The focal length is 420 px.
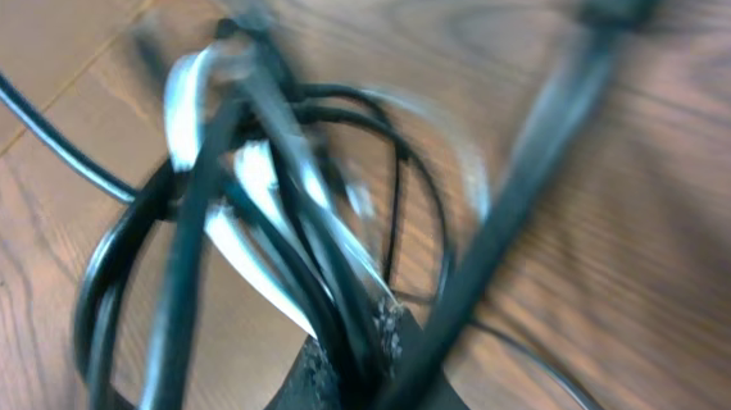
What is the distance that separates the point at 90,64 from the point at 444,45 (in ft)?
2.134

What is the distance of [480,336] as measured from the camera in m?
0.254

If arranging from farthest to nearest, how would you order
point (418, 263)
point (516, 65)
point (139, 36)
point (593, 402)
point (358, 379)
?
point (139, 36), point (516, 65), point (418, 263), point (593, 402), point (358, 379)

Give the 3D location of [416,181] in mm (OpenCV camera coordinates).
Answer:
(39, -18, 325)

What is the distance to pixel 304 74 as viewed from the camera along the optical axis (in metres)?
0.448

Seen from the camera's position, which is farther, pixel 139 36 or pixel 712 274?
pixel 139 36

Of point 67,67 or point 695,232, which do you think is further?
point 67,67

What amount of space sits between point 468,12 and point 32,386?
0.546 m

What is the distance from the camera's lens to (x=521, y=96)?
12.76 inches

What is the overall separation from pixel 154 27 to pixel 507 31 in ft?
1.918

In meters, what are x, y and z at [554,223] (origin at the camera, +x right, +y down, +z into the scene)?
(0.121, 0.012, 0.268)

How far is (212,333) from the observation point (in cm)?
33.3

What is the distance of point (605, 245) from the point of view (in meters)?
0.250

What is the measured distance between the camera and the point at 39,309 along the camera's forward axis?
1.442 ft

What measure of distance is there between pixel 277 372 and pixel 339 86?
10.60 inches

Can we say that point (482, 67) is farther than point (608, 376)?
Yes

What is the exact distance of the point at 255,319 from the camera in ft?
1.060

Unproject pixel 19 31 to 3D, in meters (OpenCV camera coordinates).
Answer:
(-0.542, -0.273, 0.635)

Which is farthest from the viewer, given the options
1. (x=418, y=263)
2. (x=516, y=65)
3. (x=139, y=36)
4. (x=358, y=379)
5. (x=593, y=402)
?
(x=139, y=36)

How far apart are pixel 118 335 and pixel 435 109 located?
1.141ft

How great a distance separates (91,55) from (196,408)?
68.0 cm

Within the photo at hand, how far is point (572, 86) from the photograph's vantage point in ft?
1.018

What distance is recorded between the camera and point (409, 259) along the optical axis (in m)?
0.296
